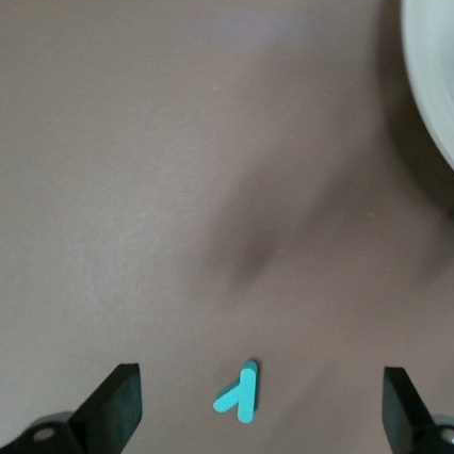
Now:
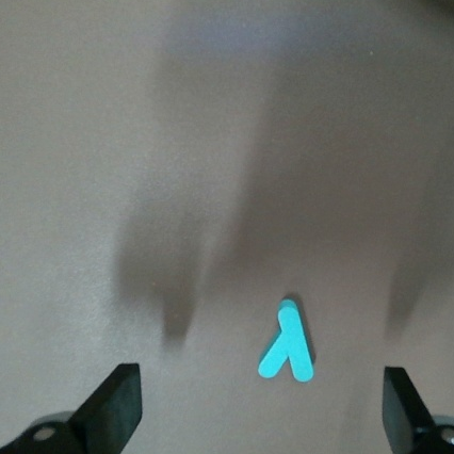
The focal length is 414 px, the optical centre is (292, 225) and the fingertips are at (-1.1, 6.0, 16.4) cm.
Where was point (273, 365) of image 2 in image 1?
[225, 404]
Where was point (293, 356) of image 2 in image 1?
[242, 402]
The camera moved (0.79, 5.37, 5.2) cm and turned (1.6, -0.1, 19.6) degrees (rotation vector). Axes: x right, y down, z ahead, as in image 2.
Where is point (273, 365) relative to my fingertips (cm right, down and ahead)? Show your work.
Match in image 1: (225, 404)
Lens distortion: small
Corrected for the turn = (225, 404) rotated by (-1.6, 0.1, -19.6) degrees = (292, 430)
Parallax in y = 430 - 365 = 65 px
Pixels from centre = 430 - 225 = 205 px
Depth = (focal length * move down - pixels from centre * move ahead) / parallax = (414 * 5.37 - 205 * 5.2) / 65 = (2223.18 - 1066) / 65 = 1157.18 / 65 = 17.8 cm
Right of the camera = (x - centre x) * depth / focal length = (273 - 292) * 17.8 / 414 = -0.8 cm
Down from the camera = (y - centre y) * depth / focal length = (365 - 225) * 17.8 / 414 = 6.0 cm
Offset = (right, down, depth) - fingertips = (-0.8, 6.0, 17.8) - (-1.1, 6.0, 16.4) = (0.3, 0.0, 1.4) cm
Between the fingers? maybe
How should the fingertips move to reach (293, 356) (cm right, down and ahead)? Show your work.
Match in image 1: (242, 402)
Lens distortion: small
Corrected for the turn = (242, 402) rotated by (-1.6, 0.1, -19.6) degrees = (307, 422)
Parallax in y = 422 - 356 = 66 px
Pixels from centre = 422 - 225 = 197 px
Depth = (focal length * move down - pixels from centre * move ahead) / parallax = (414 * 5.37 - 197 * 5.2) / 66 = (2223.18 - 1024.4) / 66 = 1198.78 / 66 = 18.2 cm
Right of the camera = (x - centre x) * depth / focal length = (293 - 292) * 18.2 / 414 = 0.0 cm
Down from the camera = (y - centre y) * depth / focal length = (356 - 225) * 18.2 / 414 = 5.8 cm
Offset = (right, down, depth) - fingertips = (0.0, 5.8, 18.2) - (-1.1, 6.0, 16.4) = (1.1, -0.2, 1.8) cm
Between the fingers? no
